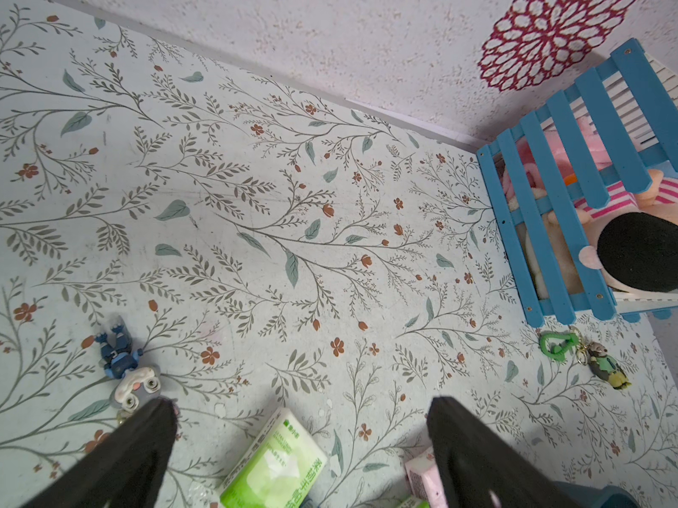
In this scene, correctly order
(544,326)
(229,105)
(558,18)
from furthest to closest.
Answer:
(544,326)
(558,18)
(229,105)

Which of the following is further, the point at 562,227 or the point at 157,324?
the point at 562,227

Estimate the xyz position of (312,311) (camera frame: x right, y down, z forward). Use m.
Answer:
(-0.032, 0.058, 0.306)

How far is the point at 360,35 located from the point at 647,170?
0.38 m

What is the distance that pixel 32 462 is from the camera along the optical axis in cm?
17.2

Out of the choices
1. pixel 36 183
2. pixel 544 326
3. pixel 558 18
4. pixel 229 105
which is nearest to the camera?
pixel 36 183

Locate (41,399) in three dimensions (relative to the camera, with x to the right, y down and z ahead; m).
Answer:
(-0.215, 0.099, 0.183)

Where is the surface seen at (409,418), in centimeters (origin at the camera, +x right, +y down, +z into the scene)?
(7.4, 16.8, 32.0)

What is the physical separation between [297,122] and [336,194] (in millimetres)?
109

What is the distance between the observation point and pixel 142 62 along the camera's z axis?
0.998 ft

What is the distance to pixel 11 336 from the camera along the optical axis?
18.5cm

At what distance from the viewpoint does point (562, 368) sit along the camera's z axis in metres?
0.47

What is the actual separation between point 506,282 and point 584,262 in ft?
0.31

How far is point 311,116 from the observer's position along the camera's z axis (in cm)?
39.8

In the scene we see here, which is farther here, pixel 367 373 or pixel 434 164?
pixel 434 164

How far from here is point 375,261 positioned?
0.37m

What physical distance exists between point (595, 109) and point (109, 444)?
1.853 feet

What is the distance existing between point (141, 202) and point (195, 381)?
166 millimetres

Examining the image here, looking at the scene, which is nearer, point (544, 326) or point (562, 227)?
point (562, 227)

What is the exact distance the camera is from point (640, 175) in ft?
1.22

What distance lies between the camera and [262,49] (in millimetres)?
392

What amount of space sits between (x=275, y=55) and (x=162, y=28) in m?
0.15

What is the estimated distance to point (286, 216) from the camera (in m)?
0.33
